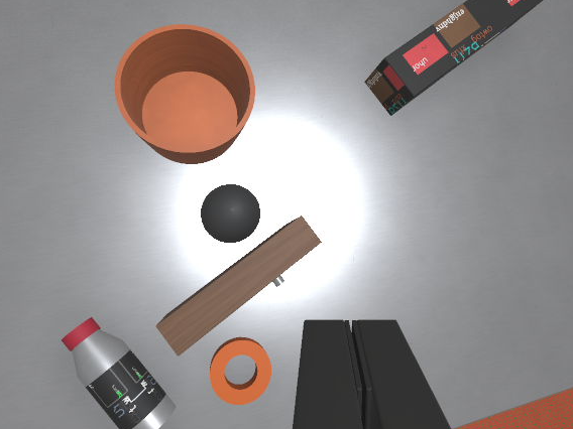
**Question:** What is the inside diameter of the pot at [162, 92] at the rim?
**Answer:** 115 millimeters

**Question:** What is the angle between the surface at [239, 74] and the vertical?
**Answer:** 5 deg

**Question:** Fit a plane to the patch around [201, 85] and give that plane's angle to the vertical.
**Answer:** 90 deg

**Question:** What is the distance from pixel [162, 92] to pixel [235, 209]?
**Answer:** 165 millimeters

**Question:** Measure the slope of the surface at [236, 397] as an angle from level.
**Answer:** 0 deg

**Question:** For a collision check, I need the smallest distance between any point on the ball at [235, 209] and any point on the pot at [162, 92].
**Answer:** 31 millimeters

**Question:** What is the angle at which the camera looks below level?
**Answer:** 78 deg

